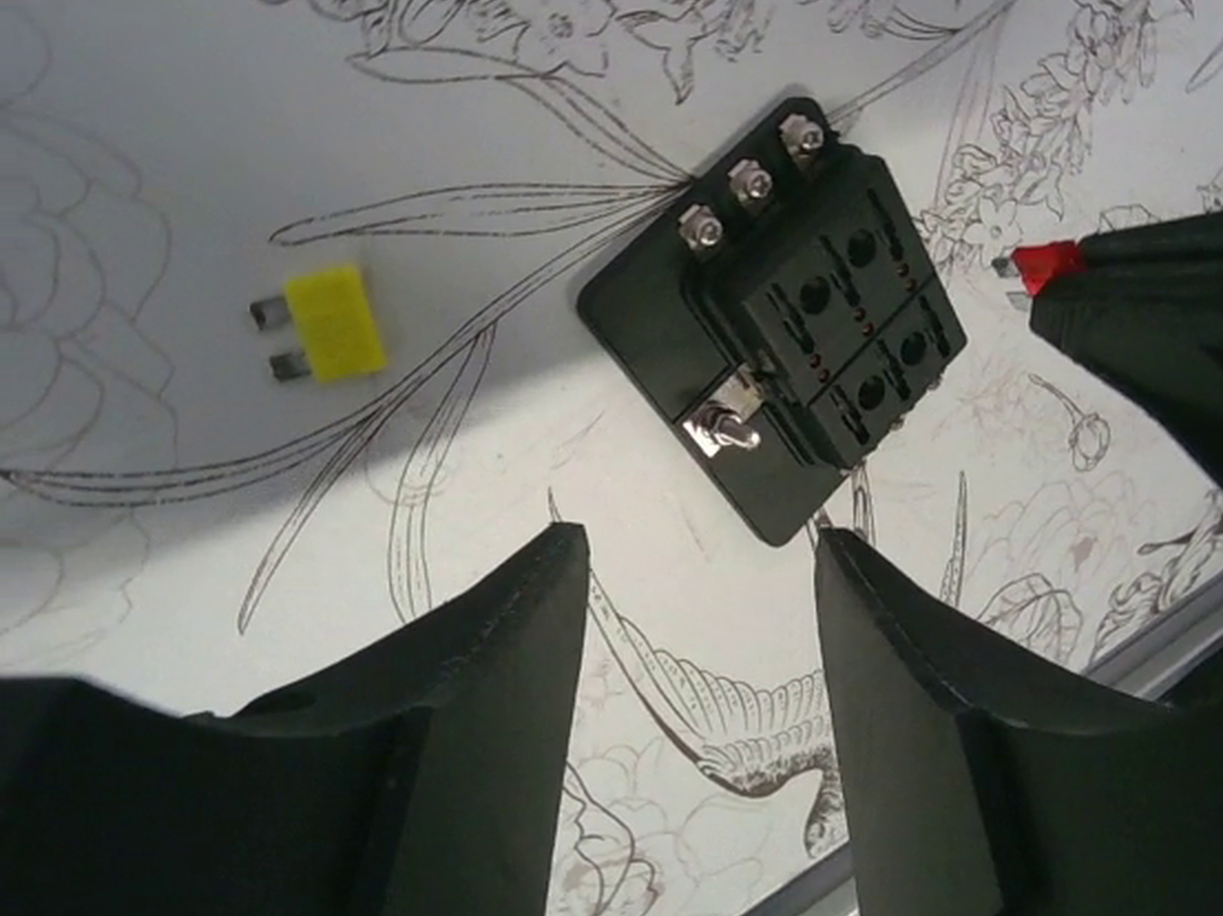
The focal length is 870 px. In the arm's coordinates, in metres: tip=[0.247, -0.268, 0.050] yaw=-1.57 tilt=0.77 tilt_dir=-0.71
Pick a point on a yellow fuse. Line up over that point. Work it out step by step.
Yellow fuse: at (326, 302)
Where the gripper would land: (566, 466)
Error right in the picture ≈ -0.044 m
Error up in the picture ≈ 0.040 m
Picture right, in the arm's axes = (cos(yaw), sin(yaw)) = (cos(-1.57), sin(-1.57)) = (0.001, -1.000)
Picture up, in the arm's axes = (-sin(yaw), cos(yaw)) = (1.000, 0.001)
Move = error right × picture right + error up × picture up = -0.044 × (0.001, -1.000) + 0.040 × (1.000, 0.001) = (0.040, 0.044) m
Target = tip + move = (0.247, -0.268) + (0.040, 0.044) = (0.287, -0.224) m
Length of the move = √(0.040² + 0.044²) = 0.059 m
Already lined up (within 0.02 m)? 0.059 ≥ 0.02, so no
